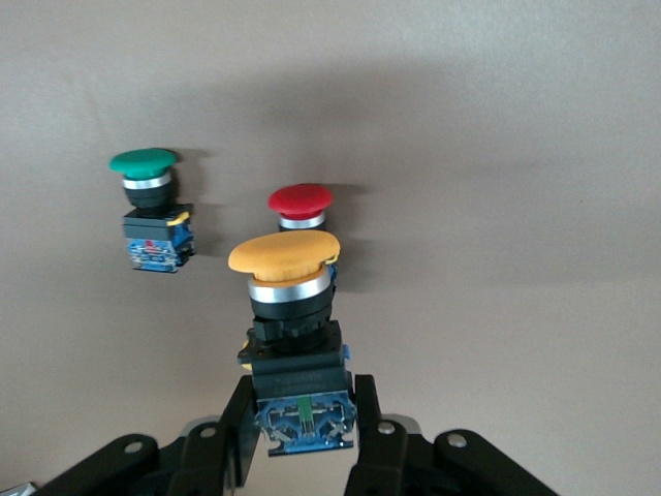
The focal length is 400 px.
(1) Of point (495, 45) and the yellow button at (284, 255), is the latter farther from the camera?
Solution: No
(2) Estimate the true distance between point (495, 45) and the yellow button at (284, 255). [cm] Leave out the unit.
Solution: 16.5
(3) In this image, is point (506, 221) over 30 centimeters away from the camera?
Solution: No
(4) For this image, is the camera closer to point (528, 352) or not, when compared with point (444, 65)?
Solution: No
(5) How far from point (208, 349) is point (460, 35)? [cm] Leave out the unit.
Solution: 28.8
(6) Estimate the distance that separates point (461, 273) and point (444, 65). [cm] Leave out the unit.
Solution: 12.9
(7) Taking depth into account, what's the distance between point (528, 352) and point (506, 221)? [cm] Leave out the unit.
Solution: 10.2
